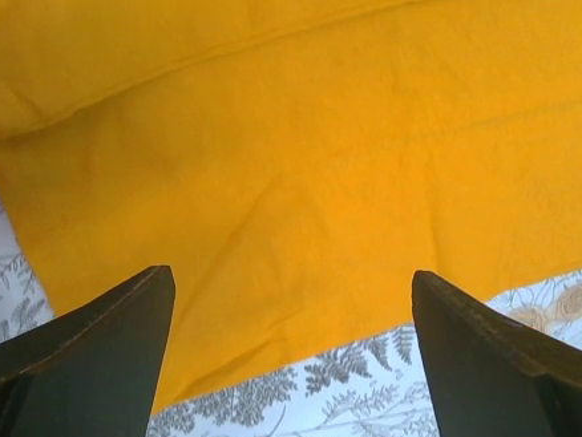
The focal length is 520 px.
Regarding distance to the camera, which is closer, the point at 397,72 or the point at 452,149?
the point at 397,72

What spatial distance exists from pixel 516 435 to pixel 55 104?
0.618 ft

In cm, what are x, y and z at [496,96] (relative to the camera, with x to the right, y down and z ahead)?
(10.1, -6.0, 25.5)

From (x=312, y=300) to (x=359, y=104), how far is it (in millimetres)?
104

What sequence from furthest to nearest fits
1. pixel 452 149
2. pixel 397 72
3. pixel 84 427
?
1. pixel 452 149
2. pixel 397 72
3. pixel 84 427

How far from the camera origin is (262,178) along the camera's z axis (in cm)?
24.4

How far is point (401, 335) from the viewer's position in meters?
0.303

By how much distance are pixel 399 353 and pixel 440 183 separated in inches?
4.21

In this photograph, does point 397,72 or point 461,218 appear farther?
point 461,218

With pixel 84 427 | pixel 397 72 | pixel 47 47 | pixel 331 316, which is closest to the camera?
pixel 84 427

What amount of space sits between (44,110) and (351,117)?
130 mm

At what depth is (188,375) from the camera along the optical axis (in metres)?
0.276

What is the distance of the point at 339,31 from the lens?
0.741 ft

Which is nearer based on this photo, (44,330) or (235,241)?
(44,330)

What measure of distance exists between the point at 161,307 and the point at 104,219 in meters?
0.106

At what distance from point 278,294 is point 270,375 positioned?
5.4 centimetres

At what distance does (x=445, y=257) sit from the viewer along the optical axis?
0.934 feet

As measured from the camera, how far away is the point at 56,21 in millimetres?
192

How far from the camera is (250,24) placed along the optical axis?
21.6 centimetres

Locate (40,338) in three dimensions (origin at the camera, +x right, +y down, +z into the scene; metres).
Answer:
(-0.044, 0.021, 0.092)

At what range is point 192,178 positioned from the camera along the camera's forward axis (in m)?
0.236

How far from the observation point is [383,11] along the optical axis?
0.226 m

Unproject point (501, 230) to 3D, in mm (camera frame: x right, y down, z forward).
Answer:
(117, 7, 287)
